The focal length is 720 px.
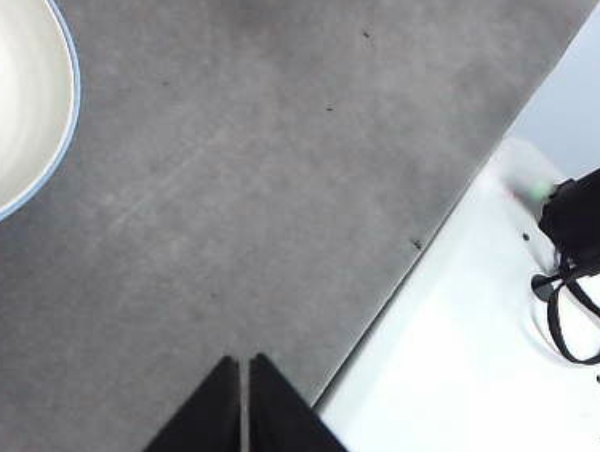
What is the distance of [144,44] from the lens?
432 mm

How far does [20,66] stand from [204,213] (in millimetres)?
127

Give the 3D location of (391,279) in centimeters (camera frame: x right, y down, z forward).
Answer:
(5.7, 3.3, 46.1)

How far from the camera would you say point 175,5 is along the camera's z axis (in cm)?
45.5

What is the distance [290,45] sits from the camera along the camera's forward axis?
1.621 ft

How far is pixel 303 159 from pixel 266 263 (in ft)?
0.261

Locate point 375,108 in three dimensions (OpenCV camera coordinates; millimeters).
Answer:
(52, -83, 512)

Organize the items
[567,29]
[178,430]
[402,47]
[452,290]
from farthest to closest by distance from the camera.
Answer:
1. [567,29]
2. [402,47]
3. [452,290]
4. [178,430]

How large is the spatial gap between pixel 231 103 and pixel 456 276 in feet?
0.613

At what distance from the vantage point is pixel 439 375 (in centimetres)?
45.1

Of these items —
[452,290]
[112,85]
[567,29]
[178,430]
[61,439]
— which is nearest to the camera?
[178,430]

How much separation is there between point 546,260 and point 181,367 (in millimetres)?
292

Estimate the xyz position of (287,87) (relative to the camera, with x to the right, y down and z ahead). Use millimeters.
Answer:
(-8, -92, 479)

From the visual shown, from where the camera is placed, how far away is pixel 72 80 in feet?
1.133

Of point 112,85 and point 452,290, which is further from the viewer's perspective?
point 452,290

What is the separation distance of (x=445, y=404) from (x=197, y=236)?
0.590 ft

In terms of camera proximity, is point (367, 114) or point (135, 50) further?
point (367, 114)

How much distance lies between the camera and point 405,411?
43.0 centimetres

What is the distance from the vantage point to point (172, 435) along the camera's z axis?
3.68 inches

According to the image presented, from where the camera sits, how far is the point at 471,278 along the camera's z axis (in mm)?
495

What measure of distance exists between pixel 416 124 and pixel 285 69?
10.7cm

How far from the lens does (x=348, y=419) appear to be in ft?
1.346
